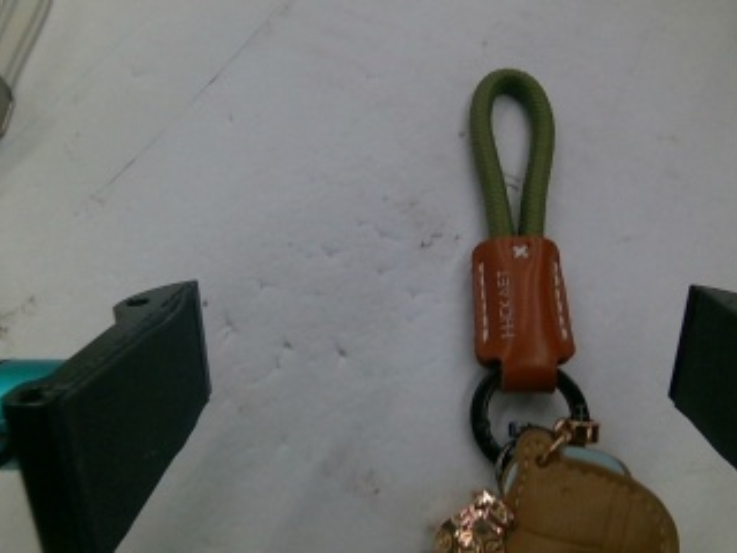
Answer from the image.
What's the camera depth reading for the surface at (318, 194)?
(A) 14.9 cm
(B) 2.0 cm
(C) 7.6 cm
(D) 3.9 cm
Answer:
A
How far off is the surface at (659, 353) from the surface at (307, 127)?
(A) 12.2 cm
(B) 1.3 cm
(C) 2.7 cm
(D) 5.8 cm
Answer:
A
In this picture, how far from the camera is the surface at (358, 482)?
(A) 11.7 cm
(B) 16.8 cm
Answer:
A
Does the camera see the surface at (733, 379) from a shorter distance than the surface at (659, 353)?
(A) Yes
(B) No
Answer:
A
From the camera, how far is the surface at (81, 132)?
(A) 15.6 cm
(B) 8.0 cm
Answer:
A
